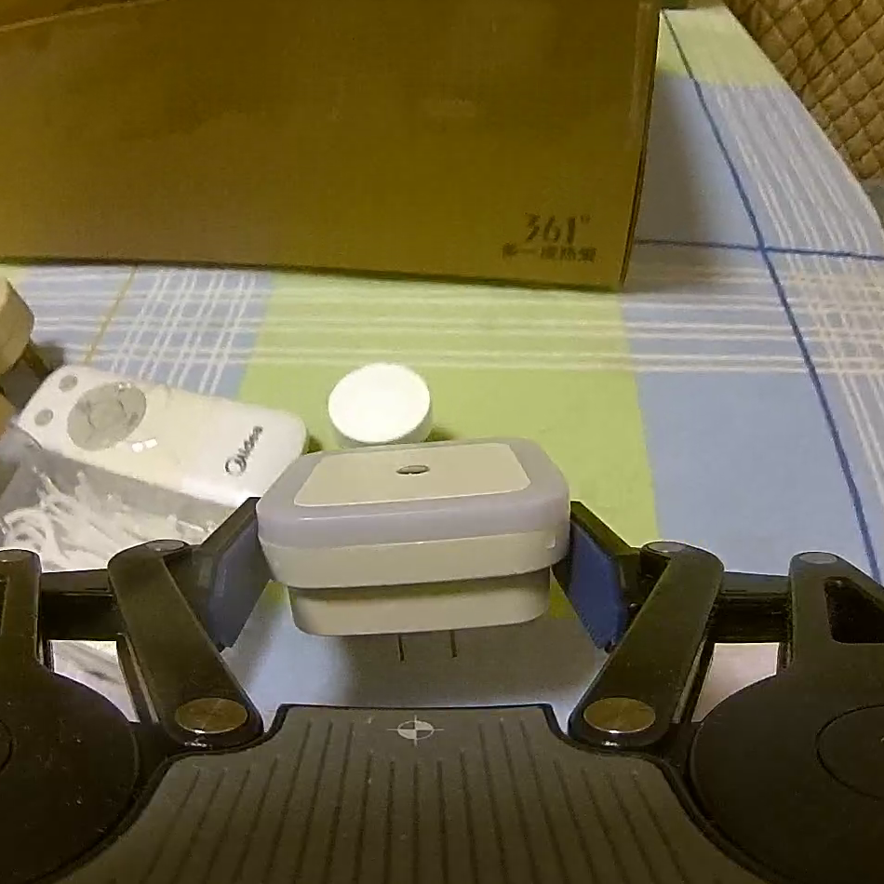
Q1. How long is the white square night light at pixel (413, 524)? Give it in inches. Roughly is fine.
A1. 2

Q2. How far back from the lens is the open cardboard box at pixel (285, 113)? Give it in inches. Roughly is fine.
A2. 9

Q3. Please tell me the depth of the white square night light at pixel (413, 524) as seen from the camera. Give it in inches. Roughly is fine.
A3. 4

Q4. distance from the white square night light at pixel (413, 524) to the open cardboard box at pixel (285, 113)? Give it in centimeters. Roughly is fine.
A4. 18

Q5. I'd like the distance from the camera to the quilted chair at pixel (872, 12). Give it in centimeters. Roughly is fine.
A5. 52

